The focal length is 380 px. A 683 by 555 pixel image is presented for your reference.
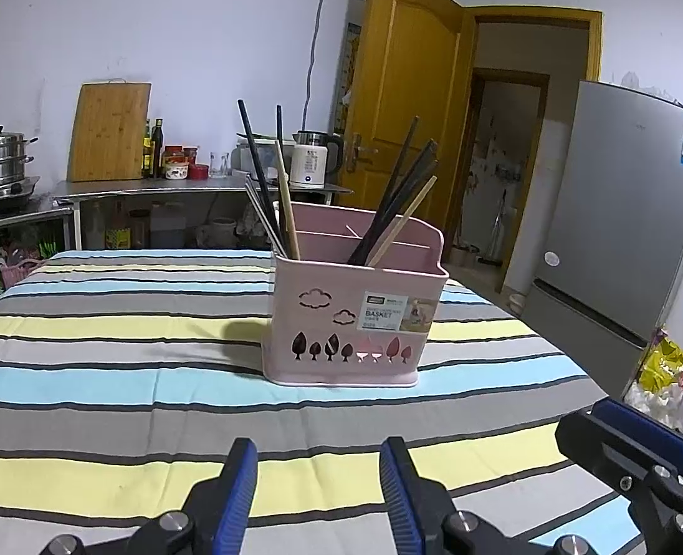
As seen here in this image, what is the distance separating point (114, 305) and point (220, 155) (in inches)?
58.77

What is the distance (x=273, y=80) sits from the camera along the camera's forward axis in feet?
5.637

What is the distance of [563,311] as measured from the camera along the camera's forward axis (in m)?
1.156

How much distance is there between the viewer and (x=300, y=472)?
0.225 metres

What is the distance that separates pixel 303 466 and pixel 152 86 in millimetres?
1722

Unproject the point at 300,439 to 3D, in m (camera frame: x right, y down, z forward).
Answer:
(-0.029, 0.114, 0.254)

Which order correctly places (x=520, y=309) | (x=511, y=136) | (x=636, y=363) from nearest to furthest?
(x=636, y=363) → (x=520, y=309) → (x=511, y=136)

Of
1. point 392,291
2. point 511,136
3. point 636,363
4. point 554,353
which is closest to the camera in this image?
point 392,291

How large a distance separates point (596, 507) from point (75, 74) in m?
1.934

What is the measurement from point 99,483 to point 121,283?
32.3 centimetres

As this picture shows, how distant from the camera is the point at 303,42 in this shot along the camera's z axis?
67.76 inches

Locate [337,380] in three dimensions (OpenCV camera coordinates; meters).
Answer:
(-0.003, 0.089, 0.327)

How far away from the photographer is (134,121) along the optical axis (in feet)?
4.448

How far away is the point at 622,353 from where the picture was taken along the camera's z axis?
38.46 inches

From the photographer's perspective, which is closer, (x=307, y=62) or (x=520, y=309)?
(x=307, y=62)

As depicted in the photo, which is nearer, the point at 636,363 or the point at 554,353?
the point at 554,353

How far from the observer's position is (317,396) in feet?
0.999

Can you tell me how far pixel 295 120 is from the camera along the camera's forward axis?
1.871m

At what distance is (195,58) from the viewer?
1460 millimetres

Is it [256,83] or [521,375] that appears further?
[256,83]

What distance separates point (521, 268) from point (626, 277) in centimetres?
215.3

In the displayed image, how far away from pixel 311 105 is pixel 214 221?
79.8 cm

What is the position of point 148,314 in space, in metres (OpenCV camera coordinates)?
(-0.209, 0.034, 0.379)
